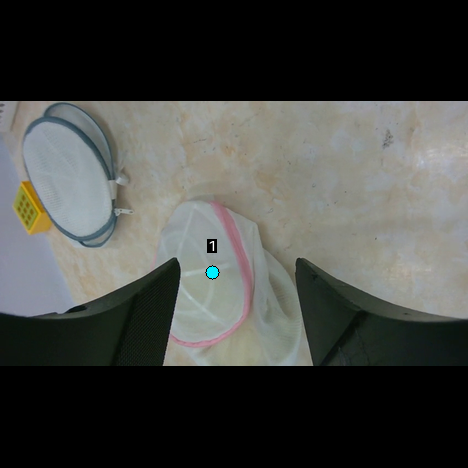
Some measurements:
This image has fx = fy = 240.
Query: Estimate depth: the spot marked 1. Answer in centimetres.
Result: about 22.2 cm
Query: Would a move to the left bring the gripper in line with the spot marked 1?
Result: yep
